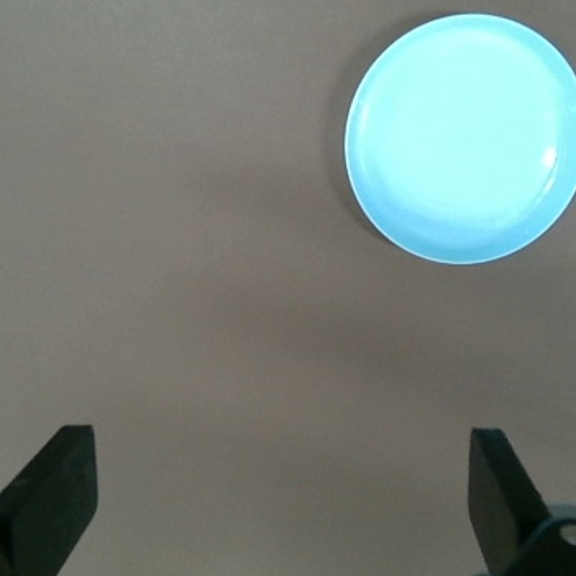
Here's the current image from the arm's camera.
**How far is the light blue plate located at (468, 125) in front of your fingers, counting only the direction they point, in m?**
0.332 m in the pointing direction.

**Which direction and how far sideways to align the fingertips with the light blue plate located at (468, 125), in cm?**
Around 12.1 cm right.

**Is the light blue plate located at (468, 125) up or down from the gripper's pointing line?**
It's up.

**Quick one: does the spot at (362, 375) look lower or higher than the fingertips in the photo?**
In the photo, the spot at (362, 375) appears higher than the fingertips.

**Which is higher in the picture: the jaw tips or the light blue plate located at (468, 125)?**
The light blue plate located at (468, 125) is higher in the picture.

